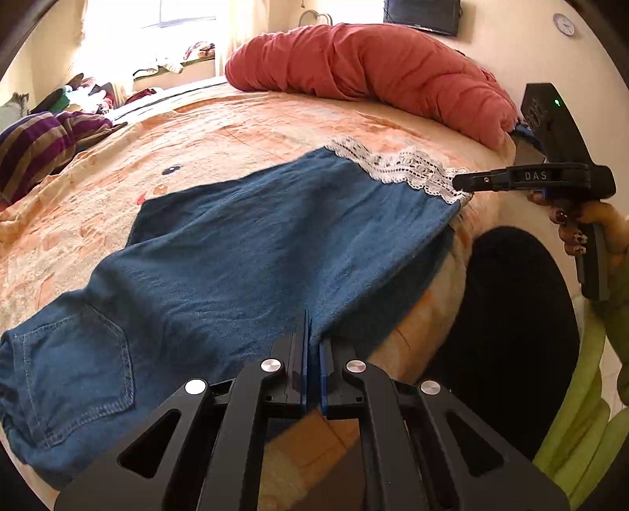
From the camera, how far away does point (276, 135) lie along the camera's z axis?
405 millimetres

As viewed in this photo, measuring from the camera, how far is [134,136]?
0.428m

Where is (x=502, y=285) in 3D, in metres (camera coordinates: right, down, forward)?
(0.183, 0.025, 0.179)

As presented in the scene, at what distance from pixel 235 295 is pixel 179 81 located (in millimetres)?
2970

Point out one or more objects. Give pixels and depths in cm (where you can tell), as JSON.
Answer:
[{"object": "back pocket", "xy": [75, 366]}, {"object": "long red bolster", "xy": [374, 75], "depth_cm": 56.0}, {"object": "bed", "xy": [275, 118], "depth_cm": 49.0}]

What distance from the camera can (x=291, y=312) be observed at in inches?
5.81

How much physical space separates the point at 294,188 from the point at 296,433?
0.665 ft

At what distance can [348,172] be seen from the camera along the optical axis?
0.837 ft

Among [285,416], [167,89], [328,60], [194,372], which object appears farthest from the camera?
[167,89]

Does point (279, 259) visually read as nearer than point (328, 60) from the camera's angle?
Yes

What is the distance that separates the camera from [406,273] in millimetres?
175

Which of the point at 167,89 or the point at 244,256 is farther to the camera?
the point at 167,89

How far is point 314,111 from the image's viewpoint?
523 millimetres

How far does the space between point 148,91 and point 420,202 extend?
2716 mm

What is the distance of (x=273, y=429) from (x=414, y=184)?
24.8 centimetres

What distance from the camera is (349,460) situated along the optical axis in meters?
0.116

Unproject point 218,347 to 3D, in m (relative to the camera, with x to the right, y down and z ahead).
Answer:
(-0.054, 0.050, 0.125)

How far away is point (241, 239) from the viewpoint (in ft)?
0.594
